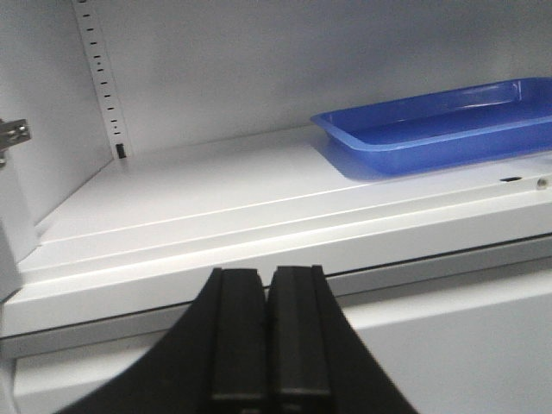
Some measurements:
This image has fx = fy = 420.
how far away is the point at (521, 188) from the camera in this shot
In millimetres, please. 307 millimetres
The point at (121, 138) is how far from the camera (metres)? 0.671 metres
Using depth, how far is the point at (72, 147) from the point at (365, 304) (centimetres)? 40.3 centimetres
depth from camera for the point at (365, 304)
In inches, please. 12.0 inches
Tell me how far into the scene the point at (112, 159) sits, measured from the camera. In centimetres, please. 66.8 centimetres
